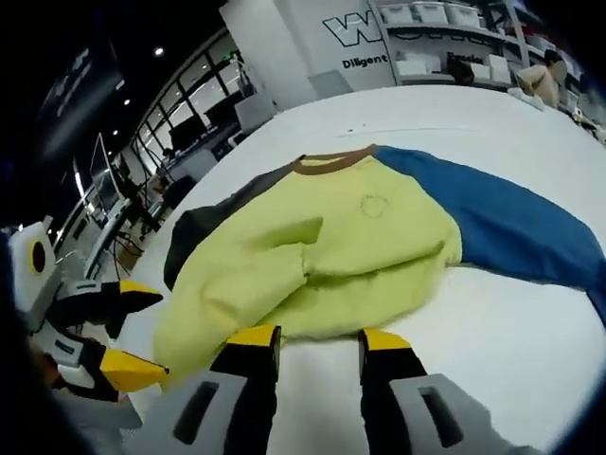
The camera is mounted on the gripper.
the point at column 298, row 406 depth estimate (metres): 0.096
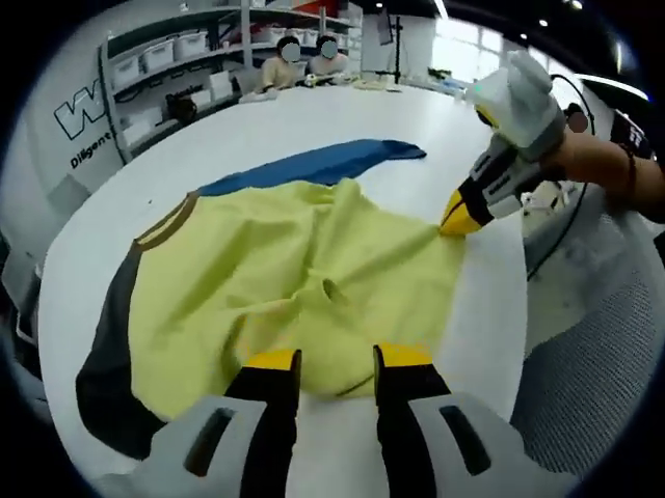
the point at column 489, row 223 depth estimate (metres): 0.250
